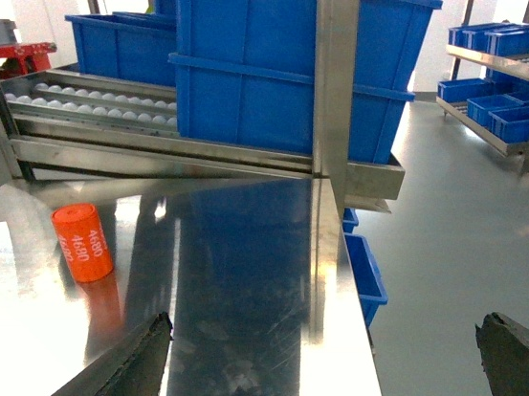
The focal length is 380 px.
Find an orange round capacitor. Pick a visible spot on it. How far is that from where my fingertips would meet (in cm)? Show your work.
Where the fingertips would meet: pixel (322, 323), depth ≈ 10.1 cm
Orange round capacitor: pixel (76, 222), depth ≈ 41.7 cm
Forward = object depth - fingertip depth = 41.7 - 10.1 = 31.6 cm
Right of the fingertips ≈ -24.3 cm
Down from the fingertips ≈ -4.0 cm
Total distance = √(forward² + right² + down²) = √(31.6² + (-24.3)² + (-4.0)²) = 40.1 cm
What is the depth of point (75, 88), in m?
1.107
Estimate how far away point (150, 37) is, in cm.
111.5
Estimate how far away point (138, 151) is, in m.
0.757
